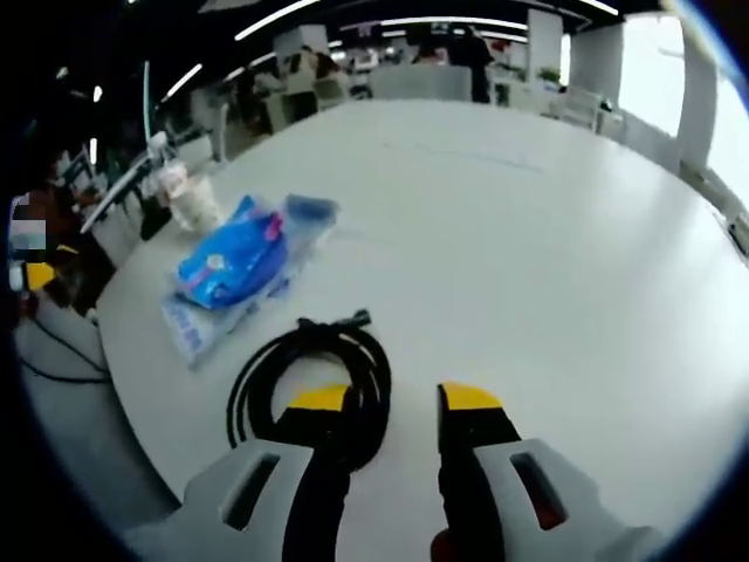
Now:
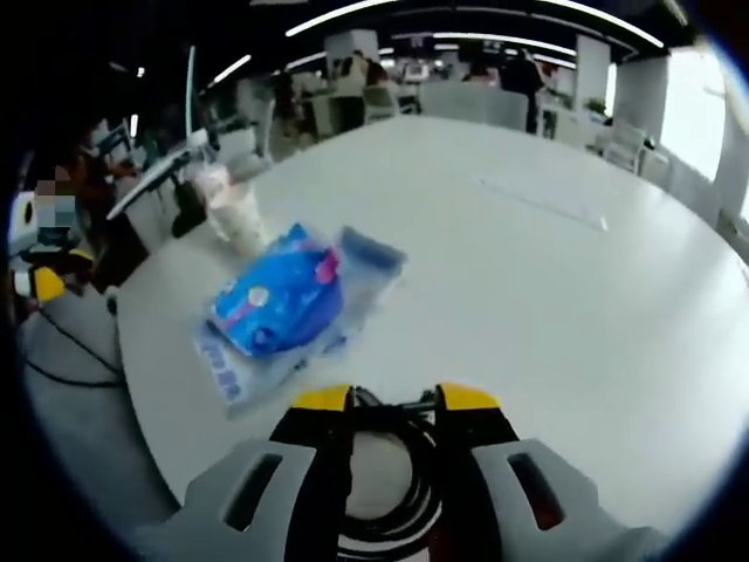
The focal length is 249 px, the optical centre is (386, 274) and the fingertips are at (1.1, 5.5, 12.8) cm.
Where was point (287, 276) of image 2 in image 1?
[239, 243]
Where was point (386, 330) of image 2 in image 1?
[325, 270]
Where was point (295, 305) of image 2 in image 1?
[245, 262]
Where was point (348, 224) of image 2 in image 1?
[294, 195]
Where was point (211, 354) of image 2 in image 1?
[178, 317]
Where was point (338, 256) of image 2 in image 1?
[282, 216]
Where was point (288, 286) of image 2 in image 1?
[240, 250]
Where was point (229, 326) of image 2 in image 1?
[192, 287]
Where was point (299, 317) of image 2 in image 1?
[249, 272]
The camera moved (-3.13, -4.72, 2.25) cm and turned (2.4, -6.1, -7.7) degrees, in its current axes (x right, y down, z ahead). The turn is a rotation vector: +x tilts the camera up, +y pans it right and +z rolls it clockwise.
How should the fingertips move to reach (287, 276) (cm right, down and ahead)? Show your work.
Match in image 1: (239, 243)
Lens distortion: too large to triangulate
Depth by eye ≈ 22.8 cm
Right of the camera ≈ -9.6 cm
Down from the camera ≈ 0.2 cm
Offset = (right, down, depth) - fingertips = (-9.6, 0.2, 22.8) - (1.1, 5.5, 12.8) = (-10.7, -5.3, 10.0) cm
Would closing now pinch that exact spot? no
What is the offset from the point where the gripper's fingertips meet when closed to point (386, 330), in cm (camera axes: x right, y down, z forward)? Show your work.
Match in image 1: (325, 270)
Lens distortion: small
Without the rotation = (325, 270) rotated by (-2.4, 6.1, 7.7) degrees = (353, 274)
Shift in y = 274 - 330 = -56 px
Pixels from centre = 274 - 274 = 0 px
Depth = (focal length · move down - pixels from centre · move ahead) / shift = (249 · (-4.72) - 0 · 2.25) / (-56) = (-1175.28 - 0) / (-56) = -1175.28 / (-56) = 21.0 cm
Right of the camera ≈ 0.0 cm
Down from the camera ≈ 4.9 cm
Offset = (right, down, depth) - fingertips = (0.0, 4.9, 21.0) - (1.1, 5.5, 12.8) = (-1.1, -0.6, 8.2) cm
Would closing now pinch that exact spot? no
